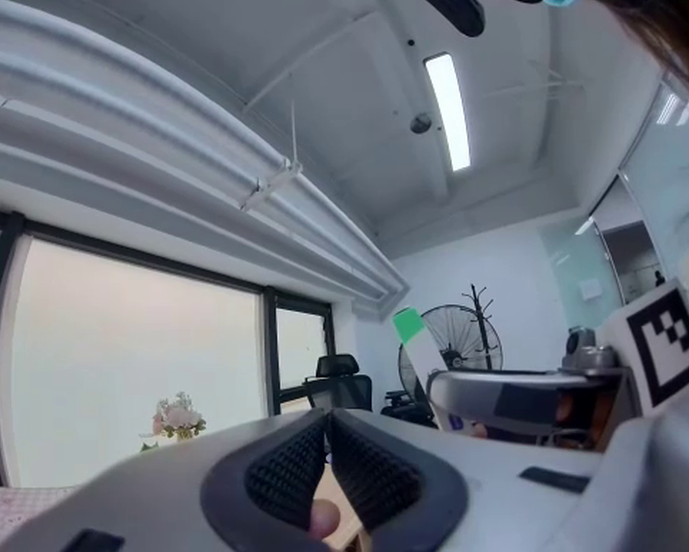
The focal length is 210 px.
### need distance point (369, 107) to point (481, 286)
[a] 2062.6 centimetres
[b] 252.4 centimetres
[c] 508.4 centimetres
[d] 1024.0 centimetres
b

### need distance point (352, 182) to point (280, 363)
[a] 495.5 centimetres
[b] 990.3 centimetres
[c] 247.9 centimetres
c

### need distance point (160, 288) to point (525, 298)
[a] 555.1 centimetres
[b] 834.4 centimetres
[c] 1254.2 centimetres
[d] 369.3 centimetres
d

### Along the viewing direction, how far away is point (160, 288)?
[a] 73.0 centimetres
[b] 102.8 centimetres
b

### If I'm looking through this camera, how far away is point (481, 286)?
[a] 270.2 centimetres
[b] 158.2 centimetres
a

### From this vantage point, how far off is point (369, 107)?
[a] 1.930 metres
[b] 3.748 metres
a

